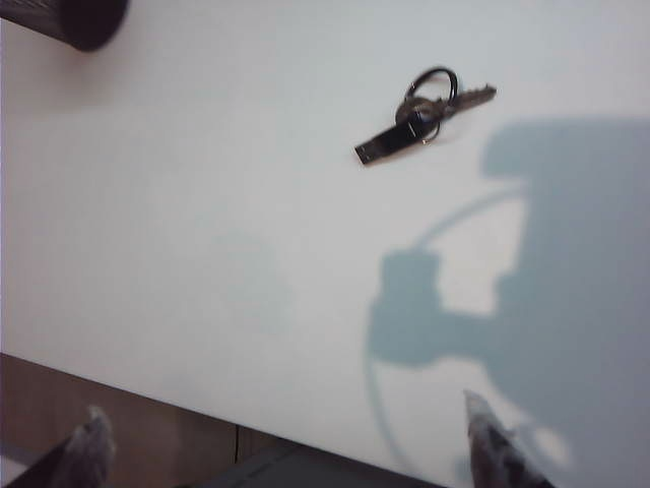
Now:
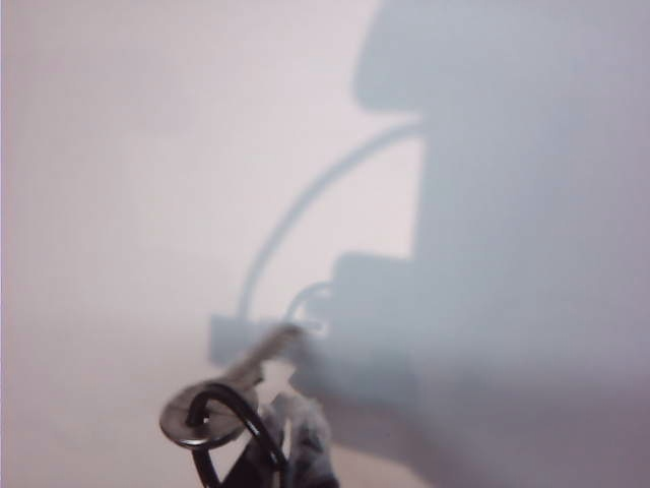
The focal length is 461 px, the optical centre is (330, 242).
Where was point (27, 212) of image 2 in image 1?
[216, 19]
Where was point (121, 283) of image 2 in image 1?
[273, 50]
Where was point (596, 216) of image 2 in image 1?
out of view
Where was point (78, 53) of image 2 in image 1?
out of view
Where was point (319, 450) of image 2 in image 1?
on the gripper
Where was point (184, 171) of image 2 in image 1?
out of view
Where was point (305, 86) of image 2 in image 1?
out of view
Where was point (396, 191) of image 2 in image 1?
out of view
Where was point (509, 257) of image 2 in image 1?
out of view
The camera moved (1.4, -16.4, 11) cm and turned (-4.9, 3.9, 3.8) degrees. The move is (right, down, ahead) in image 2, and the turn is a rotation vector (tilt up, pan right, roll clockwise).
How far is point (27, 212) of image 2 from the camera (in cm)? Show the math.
In image 1: (216, 19)
Lens distortion: small
With the camera's turn undone = (216, 19) rotated by (4.9, -3.9, -3.8) degrees = (159, -27)
Parallax in y = -27 - 212 = -239 px
Pixels from centre = -27 - 242 = -269 px
Depth = (focal length * move down - pixels from centre * move ahead) / parallax = (461 * (-16.4) - (-269) * 11) / (-239) = (-7560.4 - (-2959)) / (-239) = -4601.4 / (-239) = 19.3 cm
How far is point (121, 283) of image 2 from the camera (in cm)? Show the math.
In image 1: (273, 50)
Lens distortion: small
With the camera's turn undone = (273, 50) rotated by (4.9, -3.9, -3.8) degrees = (223, 5)
Parallax in y = 5 - 283 = -278 px
Pixels from centre = 5 - 242 = -237 px
Depth = (focal length * move down - pixels from centre * move ahead) / parallax = (461 * (-16.4) - (-237) * 11) / (-278) = (-7560.4 - (-2607)) / (-278) = -4953.4 / (-278) = 17.8 cm
